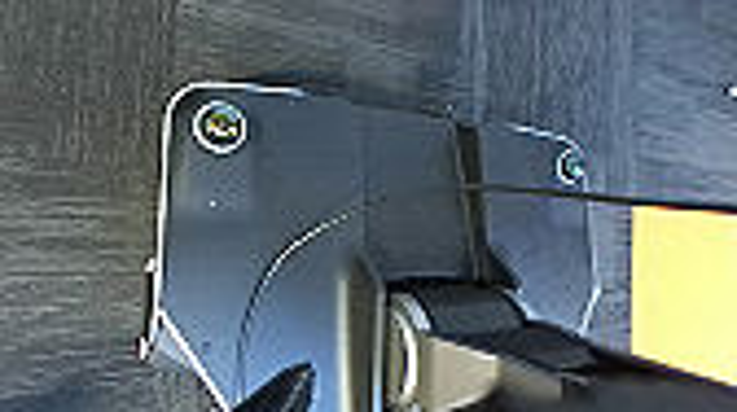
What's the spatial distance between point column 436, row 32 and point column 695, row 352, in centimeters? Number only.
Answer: 109.9
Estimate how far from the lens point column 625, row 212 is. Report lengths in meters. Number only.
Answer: 1.165
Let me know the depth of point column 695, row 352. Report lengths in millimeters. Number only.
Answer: 1068
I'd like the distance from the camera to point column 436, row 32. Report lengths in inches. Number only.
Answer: 34.4
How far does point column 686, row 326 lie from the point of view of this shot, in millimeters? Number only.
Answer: 1083
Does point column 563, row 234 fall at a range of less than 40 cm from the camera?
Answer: Nope
